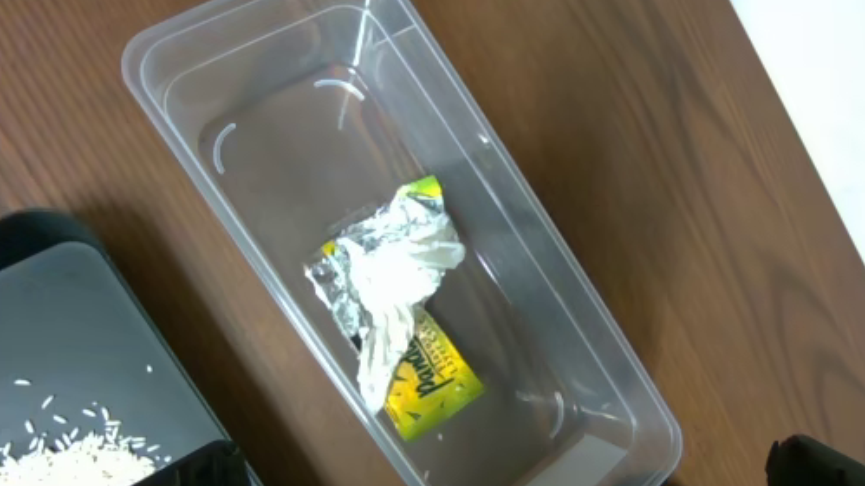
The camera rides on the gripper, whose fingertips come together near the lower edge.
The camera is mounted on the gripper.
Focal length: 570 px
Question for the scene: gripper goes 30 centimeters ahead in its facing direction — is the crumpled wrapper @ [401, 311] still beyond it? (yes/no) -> No.
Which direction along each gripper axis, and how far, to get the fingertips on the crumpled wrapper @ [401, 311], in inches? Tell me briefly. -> It's 2.2 inches left, 3.4 inches down and 7.9 inches forward.
